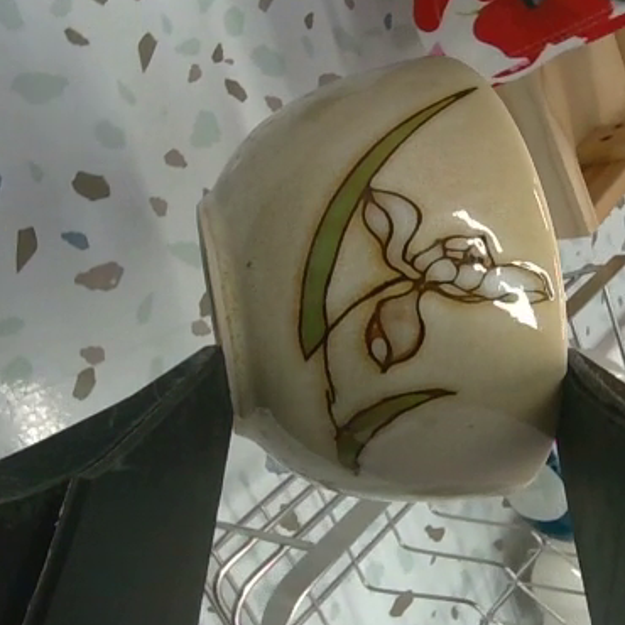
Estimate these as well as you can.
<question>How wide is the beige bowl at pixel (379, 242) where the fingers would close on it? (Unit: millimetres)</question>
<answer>Around 70 millimetres across.</answer>
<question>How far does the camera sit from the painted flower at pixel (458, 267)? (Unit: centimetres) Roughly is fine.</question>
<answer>Its depth is about 12 centimetres.</answer>
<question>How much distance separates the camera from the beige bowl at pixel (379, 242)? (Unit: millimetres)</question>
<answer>Roughly 125 millimetres.</answer>
